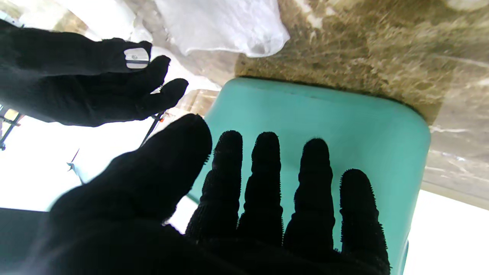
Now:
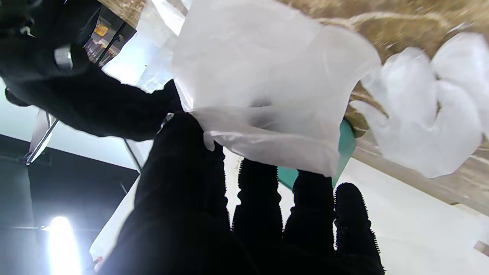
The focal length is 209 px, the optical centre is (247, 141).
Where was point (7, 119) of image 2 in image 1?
out of view
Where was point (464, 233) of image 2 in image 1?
out of view
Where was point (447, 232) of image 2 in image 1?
out of view
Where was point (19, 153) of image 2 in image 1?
out of view
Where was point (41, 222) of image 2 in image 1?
out of view
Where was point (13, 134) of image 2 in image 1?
out of view
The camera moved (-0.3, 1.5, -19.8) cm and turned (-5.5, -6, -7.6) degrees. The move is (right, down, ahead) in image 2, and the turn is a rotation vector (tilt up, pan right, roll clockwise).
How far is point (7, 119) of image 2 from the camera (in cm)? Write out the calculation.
Match in image 1: out of view, so can't triangulate
Estimated depth: about 224.5 cm
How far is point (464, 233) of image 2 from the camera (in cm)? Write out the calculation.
Match in image 1: out of view, so can't triangulate
Estimated depth: about 42.7 cm
